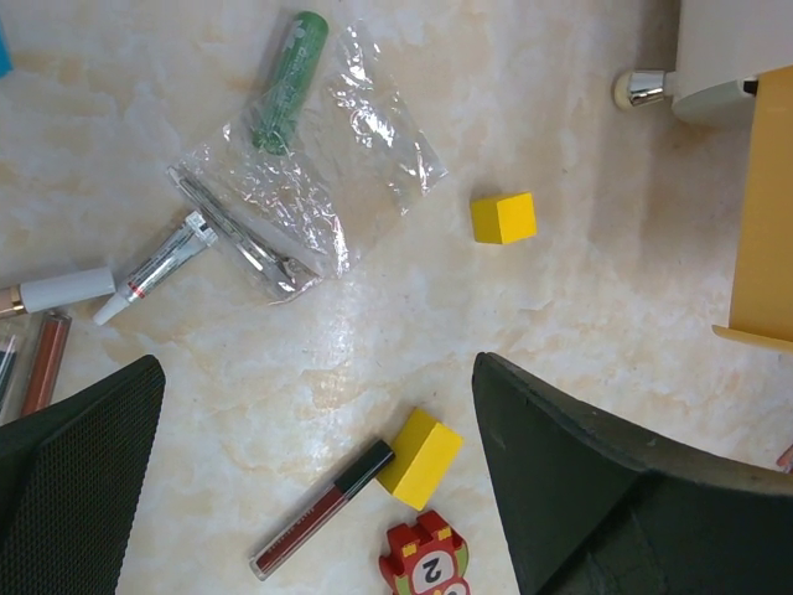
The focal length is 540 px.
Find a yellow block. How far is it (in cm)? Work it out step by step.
Position in the image: (426, 445)
Opposite edges: (394, 496), (440, 424)
Apparent span = √((440 - 394)² + (496 - 424)²) = 85 px
Physical span ≈ 4.9 cm
Depth = focal length · physical span / apparent span = 540 · 4.9 / 85 = 31.1 cm
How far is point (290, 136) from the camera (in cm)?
26.1
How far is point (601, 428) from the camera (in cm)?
9.2
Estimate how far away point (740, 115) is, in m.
0.289
